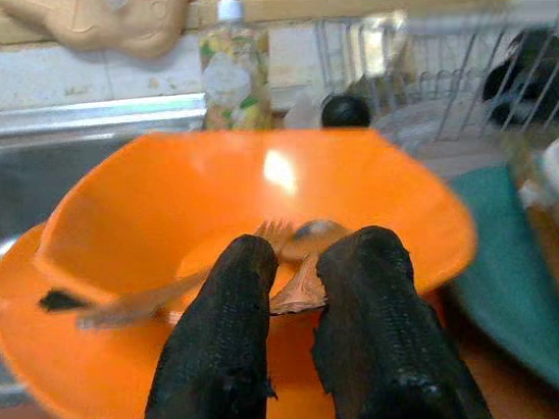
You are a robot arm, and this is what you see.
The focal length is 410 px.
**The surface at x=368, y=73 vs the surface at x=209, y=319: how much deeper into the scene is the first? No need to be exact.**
41 cm

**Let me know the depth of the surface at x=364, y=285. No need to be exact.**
7 cm

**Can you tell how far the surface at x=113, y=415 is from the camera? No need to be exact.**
15 cm

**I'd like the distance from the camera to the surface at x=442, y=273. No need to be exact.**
14 cm

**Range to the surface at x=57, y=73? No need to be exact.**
56 cm

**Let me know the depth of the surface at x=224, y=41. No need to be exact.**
45 cm

